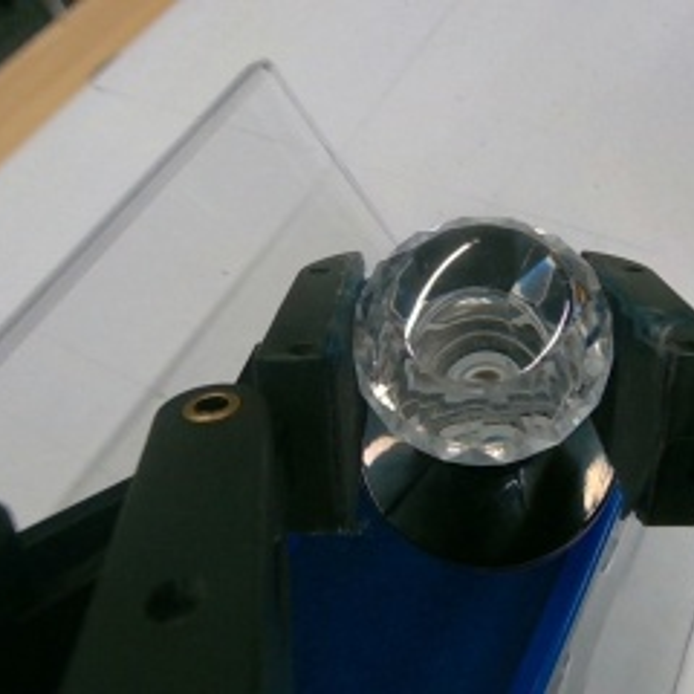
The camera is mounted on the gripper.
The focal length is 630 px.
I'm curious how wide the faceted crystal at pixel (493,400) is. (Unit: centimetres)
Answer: Around 3.8 centimeters, I'd say.
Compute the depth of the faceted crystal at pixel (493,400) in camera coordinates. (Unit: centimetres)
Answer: Its depth is about 8.8 centimeters.
